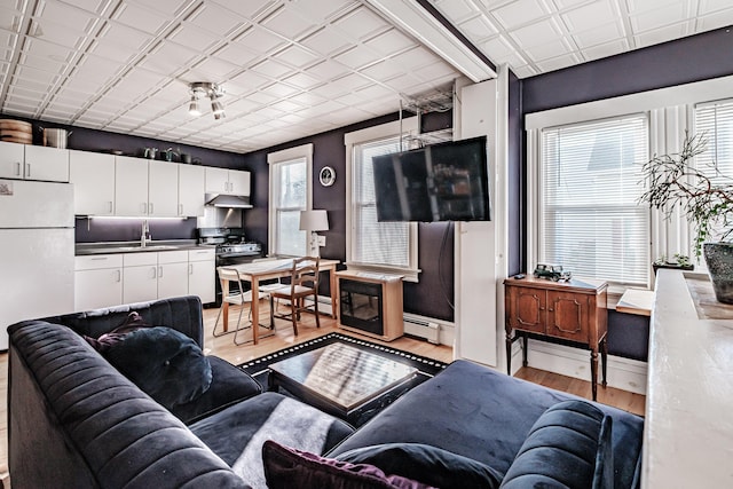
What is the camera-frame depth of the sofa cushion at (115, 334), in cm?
181.5
